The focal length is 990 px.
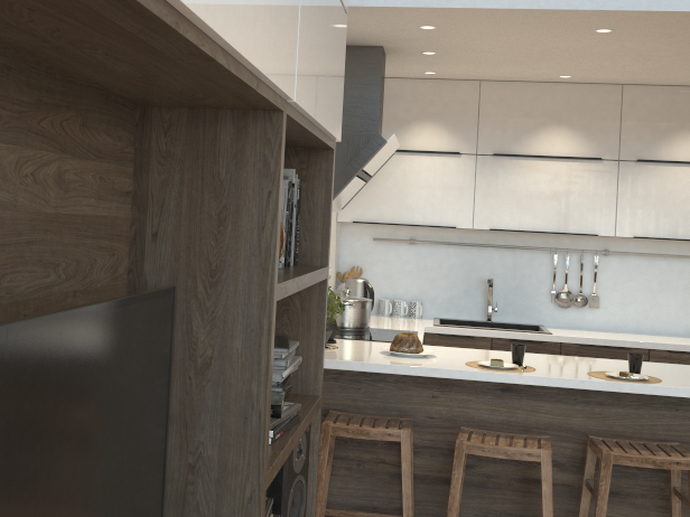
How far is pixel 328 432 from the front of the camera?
424 cm

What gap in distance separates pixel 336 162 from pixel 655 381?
1861 millimetres

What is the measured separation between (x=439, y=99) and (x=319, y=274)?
148 inches

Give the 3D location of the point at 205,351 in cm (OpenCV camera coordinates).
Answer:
(-29, 19, 205)

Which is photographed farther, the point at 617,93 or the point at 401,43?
the point at 617,93

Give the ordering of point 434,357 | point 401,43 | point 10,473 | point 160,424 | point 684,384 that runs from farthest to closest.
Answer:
point 401,43 > point 434,357 > point 684,384 > point 160,424 > point 10,473

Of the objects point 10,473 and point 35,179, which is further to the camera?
point 35,179

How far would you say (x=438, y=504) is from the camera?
4.57 meters

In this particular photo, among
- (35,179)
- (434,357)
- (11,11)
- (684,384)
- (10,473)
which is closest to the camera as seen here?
(11,11)

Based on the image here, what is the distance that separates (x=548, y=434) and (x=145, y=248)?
9.52ft

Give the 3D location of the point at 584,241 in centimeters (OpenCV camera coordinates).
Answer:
(155, -12, 662)

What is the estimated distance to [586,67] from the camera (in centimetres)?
570

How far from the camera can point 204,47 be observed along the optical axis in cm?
132

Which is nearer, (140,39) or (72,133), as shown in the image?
(140,39)

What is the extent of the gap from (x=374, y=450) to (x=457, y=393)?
0.46 m

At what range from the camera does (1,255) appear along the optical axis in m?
1.44

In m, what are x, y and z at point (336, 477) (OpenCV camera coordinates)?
(-0.04, 1.00, 4.61)

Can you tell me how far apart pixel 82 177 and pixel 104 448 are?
495 mm

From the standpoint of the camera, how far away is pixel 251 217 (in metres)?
2.03

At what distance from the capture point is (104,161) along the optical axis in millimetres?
1871

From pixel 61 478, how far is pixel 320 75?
1.35m

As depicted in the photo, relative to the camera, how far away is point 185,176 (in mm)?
2042

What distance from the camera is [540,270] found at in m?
6.65
